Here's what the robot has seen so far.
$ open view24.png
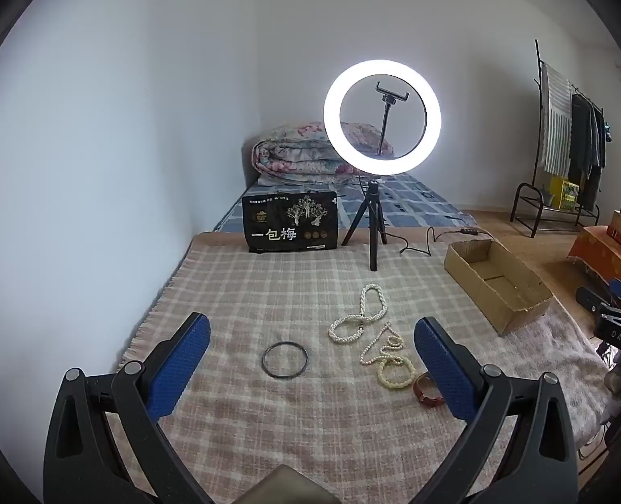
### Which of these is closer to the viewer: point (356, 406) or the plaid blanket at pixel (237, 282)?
Point (356, 406).

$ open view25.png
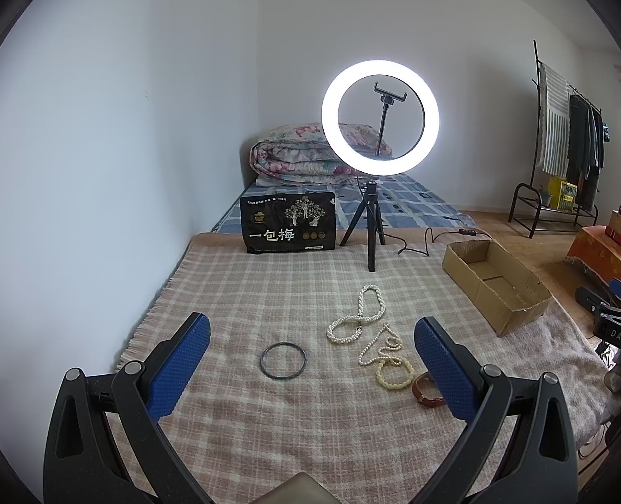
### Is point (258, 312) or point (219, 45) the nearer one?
Point (258, 312).

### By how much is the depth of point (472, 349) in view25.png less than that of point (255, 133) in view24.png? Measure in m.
1.089 m.

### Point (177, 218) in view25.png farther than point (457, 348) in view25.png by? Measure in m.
0.505 m.

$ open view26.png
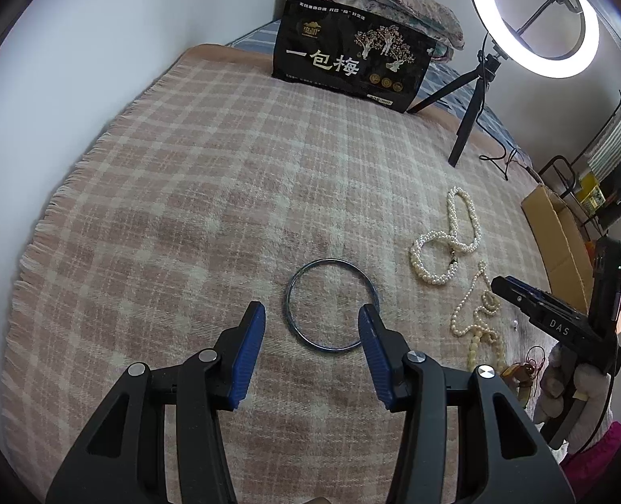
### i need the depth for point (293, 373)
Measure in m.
0.145 m.

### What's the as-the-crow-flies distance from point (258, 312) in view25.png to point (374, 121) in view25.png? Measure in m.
1.604 m.

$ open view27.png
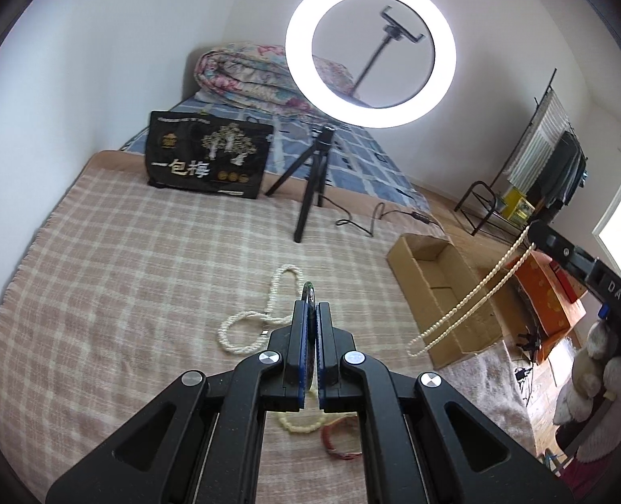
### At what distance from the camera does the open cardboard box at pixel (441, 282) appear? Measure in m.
0.485 m.

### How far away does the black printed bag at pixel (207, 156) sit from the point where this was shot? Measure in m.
0.391 m.

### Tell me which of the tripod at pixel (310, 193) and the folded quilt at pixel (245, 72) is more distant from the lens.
The folded quilt.

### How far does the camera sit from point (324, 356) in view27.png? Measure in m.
0.081 m.

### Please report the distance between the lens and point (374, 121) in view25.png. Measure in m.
1.534 m.

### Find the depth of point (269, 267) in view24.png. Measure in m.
0.569 m.

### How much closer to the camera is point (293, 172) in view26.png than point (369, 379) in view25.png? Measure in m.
0.095 m.

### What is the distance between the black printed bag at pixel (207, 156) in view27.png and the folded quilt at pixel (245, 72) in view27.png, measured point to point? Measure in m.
0.716 m.

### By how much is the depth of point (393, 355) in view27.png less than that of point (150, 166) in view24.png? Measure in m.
0.107 m.

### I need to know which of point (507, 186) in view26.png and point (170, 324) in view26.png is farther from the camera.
Point (507, 186) in view26.png.

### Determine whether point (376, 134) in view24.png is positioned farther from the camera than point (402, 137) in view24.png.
No.

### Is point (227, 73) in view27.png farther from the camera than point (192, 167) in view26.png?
Yes.

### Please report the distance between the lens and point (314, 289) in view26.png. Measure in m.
0.174 m.

